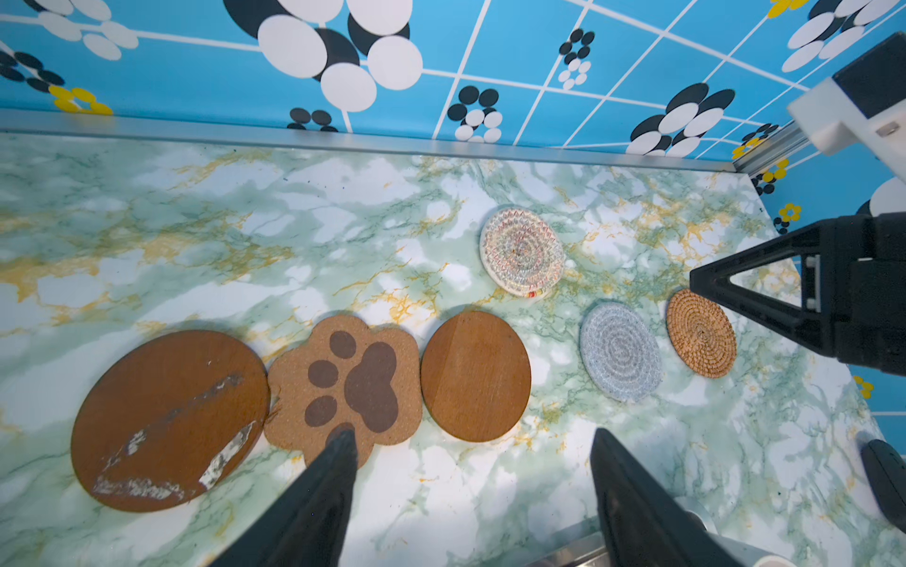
Suppose wrapping paper unrolled sideways across the frame reached the coiled grey-blue round at column 620, row 350 first and the smooth plain disc second. Which edge, left or right, did it start at?
Right

Picture a shutter sliding up over the image from the bottom. Which gets covered first: the cork paw or the cream round at column 523, row 254?
The cork paw

To blur out the coiled grey-blue round at column 620, row 350 for privacy, which half of the image can stay sharp, left or right?
Left

If a visual-servo error is the smooth plain disc's pixel position minus the woven rattan round at column 700, row 333's, does the x part of that error point right or left?
Left

If this photo were flipped top to bottom, would the cork paw appear to the left or right of the woven rattan round at column 700, row 333?
Left

Going to the cork paw after the cream round at column 523, row 254, would the gripper head right or left?
Left

